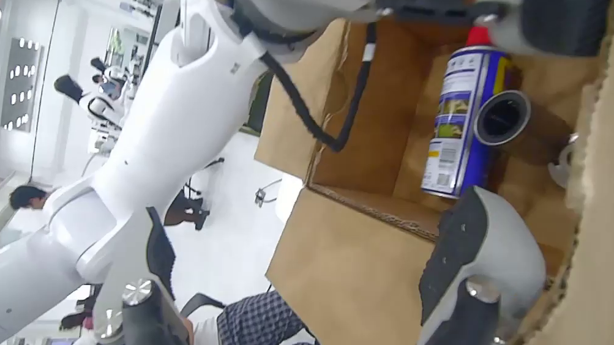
- Looking at this picture, how long is the dark cylinder?
a. 8.6 cm b. 16.6 cm c. 32.4 cm d. 4.4 cm
- a
- Any idea how wide the dark cylinder is?
a. 2.1 cm b. 1.0 cm c. 4.6 cm
- c
- Distance, the blue spray can at (468, 119) to the dark cylinder at (502, 115)?
a. 3.2 cm b. 6.6 cm
- a
